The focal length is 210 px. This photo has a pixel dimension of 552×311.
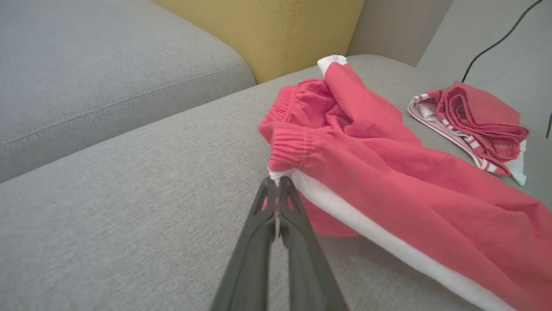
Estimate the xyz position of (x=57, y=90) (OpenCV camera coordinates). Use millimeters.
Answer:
(-326, -112, 296)

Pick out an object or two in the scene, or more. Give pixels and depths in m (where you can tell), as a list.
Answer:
- grey backrest (98, 78): 0.326 m
- yellow cushion (276, 30): 0.451 m
- garment (388, 182)

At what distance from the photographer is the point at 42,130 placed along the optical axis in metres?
0.273

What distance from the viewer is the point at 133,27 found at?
439mm

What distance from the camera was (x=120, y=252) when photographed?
142mm

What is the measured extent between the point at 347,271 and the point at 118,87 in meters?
0.408

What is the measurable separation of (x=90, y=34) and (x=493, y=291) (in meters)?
0.654

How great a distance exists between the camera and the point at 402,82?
394 millimetres

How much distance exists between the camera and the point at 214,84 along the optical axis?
0.424m

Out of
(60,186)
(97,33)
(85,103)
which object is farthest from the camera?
(97,33)

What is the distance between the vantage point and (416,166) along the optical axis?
0.174 metres

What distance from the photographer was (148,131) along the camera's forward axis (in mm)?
241

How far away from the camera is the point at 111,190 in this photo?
0.580 ft

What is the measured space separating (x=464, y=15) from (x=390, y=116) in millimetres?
753

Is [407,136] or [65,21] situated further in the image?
[65,21]

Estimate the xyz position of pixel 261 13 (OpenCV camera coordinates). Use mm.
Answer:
(-31, -325, 443)

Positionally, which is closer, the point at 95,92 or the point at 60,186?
the point at 60,186

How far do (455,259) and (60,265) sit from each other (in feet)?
0.812
